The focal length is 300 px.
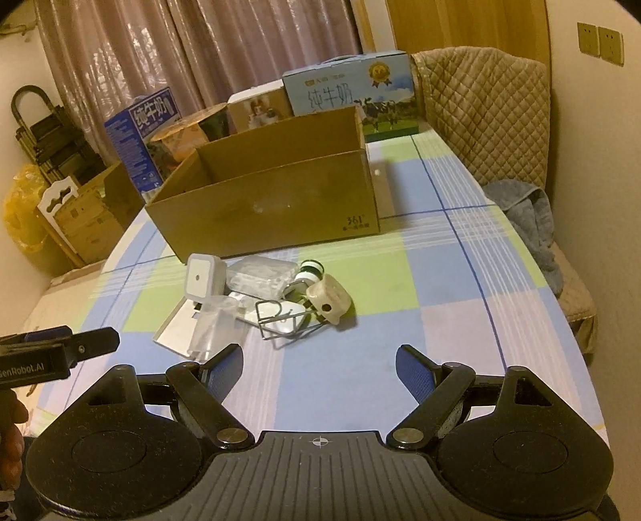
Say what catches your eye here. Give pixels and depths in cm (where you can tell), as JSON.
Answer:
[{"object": "open cardboard box", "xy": [272, 212], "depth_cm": 39.2}, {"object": "clear plastic cup", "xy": [218, 324]}, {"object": "white square night light", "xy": [202, 281], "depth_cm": 37.6}, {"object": "beige plug", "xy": [327, 300], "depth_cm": 29.5}, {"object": "blue towel", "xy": [529, 216], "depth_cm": 65.8}, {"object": "wire clip", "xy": [277, 316]}]

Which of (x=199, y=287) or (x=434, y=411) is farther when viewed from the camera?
(x=199, y=287)

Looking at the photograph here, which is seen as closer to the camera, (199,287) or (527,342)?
(527,342)

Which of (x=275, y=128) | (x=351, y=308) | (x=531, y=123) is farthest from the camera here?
(x=531, y=123)

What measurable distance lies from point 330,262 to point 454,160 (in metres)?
0.337

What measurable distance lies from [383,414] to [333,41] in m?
1.631

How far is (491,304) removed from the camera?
11.33 inches

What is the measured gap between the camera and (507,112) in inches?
23.93

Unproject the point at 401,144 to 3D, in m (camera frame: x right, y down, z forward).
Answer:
(0.176, -0.292, 0.597)

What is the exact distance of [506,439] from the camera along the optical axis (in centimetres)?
4.9

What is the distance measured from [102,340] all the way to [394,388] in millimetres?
246

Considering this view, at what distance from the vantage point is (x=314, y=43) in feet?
3.795

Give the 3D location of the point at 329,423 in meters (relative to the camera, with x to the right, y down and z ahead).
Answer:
(0.008, 0.131, 0.248)

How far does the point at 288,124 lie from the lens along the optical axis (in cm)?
49.6

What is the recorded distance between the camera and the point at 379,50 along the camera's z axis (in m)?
0.778

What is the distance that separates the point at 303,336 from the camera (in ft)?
1.062

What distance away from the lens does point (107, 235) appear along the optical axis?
1.150 metres

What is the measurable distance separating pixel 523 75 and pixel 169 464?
3.092ft
